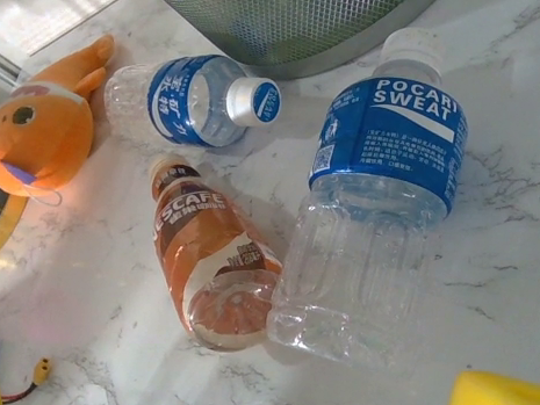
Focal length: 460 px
<question>On which side of the orange plush toy @ (36,125), left or right as the camera sees it, should a brace go so it doesn't tip when the gripper pulls it sideways?</question>
<answer>right</answer>
<question>Is a left pan the correct fix for the orange plush toy @ (36,125) being off-centre?</question>
<answer>yes</answer>
